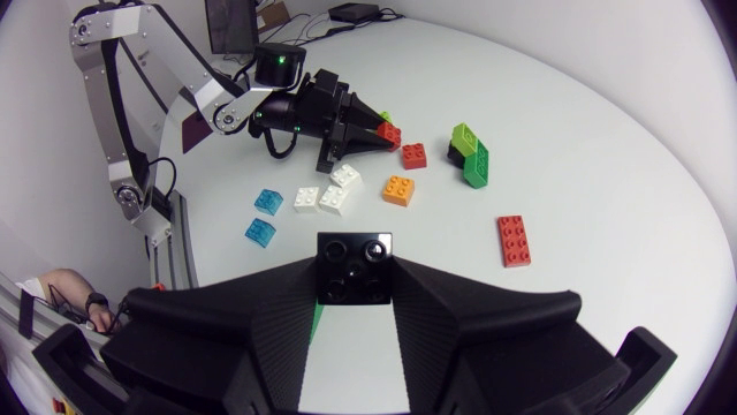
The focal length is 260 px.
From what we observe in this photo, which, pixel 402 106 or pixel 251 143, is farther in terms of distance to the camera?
pixel 251 143

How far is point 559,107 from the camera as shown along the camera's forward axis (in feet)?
1.240

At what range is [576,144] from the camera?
0.321 meters

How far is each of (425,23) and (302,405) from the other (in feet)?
3.327

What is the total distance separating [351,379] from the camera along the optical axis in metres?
0.222

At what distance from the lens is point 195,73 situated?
274 millimetres

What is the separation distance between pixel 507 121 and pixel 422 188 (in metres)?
0.209

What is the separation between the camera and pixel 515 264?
246mm

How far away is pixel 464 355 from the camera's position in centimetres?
4.0

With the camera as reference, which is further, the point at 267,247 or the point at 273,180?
the point at 273,180

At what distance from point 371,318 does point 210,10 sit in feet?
4.796

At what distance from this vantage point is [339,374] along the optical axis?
0.228 meters

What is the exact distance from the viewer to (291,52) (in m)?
0.291

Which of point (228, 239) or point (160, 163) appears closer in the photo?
point (228, 239)

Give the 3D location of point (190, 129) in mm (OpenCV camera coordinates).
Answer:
(-513, -198, 666)

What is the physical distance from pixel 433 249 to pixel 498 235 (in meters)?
0.082

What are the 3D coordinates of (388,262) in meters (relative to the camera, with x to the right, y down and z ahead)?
(0.014, 0.030, 0.115)
